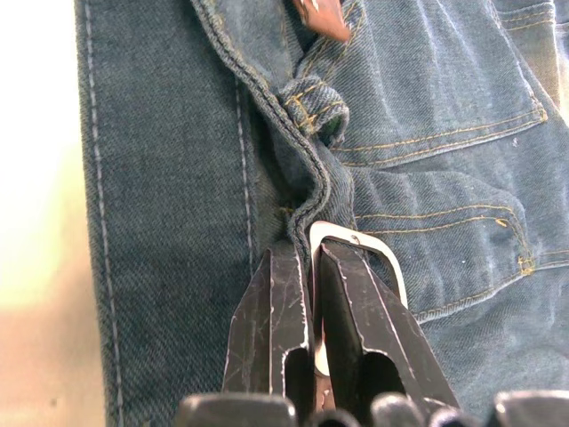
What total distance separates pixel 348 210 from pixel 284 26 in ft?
0.218

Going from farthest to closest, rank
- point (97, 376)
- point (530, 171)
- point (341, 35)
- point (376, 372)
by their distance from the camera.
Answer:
point (530, 171) > point (341, 35) > point (97, 376) > point (376, 372)

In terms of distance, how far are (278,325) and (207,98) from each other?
0.218ft

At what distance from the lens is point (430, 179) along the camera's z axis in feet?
0.460

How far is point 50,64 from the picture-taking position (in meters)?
0.085

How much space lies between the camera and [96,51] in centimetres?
9.0

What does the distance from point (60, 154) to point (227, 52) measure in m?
0.049

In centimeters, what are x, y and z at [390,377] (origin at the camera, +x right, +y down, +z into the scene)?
(1.8, 2.8, 5.8)

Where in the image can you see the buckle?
(360,253)

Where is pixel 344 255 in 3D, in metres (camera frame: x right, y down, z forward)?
(0.015, 0.011, 0.088)

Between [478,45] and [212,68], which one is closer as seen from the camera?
[212,68]

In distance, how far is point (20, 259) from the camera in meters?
0.077

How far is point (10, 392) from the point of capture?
73 millimetres

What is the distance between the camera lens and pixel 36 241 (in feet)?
0.259

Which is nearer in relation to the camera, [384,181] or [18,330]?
[18,330]

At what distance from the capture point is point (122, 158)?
0.091m

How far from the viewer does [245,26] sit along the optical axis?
100mm

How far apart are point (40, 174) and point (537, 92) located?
25.6 cm
